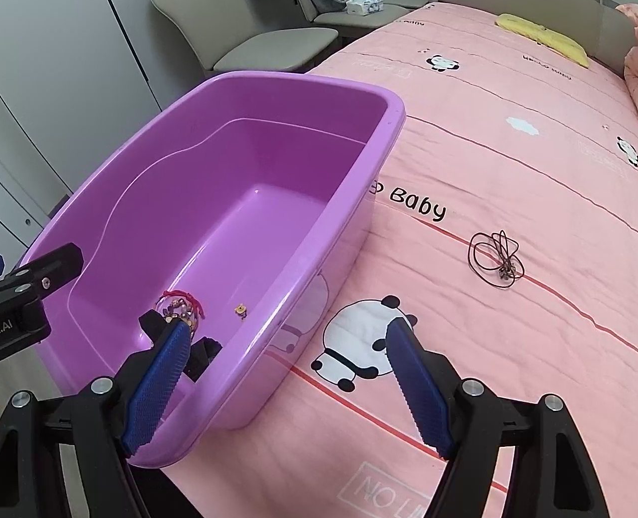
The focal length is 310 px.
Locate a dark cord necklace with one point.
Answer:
[497,254]

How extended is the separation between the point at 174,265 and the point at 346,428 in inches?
11.46

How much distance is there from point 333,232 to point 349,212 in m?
0.018

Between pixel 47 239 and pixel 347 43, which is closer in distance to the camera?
pixel 47 239

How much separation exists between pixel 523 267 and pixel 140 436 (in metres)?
0.426

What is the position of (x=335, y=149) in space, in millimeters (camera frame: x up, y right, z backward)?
(127, 20, -341)

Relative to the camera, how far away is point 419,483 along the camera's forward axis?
229mm

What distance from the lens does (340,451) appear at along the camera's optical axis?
0.259 metres

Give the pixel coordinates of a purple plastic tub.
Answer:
(363, 187)

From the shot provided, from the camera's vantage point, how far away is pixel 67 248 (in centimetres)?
12.0

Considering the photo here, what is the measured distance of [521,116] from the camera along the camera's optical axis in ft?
1.718

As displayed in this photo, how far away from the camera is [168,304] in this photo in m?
0.360

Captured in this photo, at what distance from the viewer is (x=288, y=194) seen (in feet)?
1.437

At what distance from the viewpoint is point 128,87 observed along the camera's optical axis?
87.9 centimetres

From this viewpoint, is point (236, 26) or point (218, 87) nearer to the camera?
point (218, 87)

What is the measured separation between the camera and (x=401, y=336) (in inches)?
4.17

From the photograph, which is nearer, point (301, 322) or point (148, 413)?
point (148, 413)

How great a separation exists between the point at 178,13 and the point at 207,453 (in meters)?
1.192

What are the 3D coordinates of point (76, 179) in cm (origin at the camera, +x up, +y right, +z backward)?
(30.5, -92.8, -88.8)

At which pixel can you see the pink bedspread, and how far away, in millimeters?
(538, 159), 448 millimeters
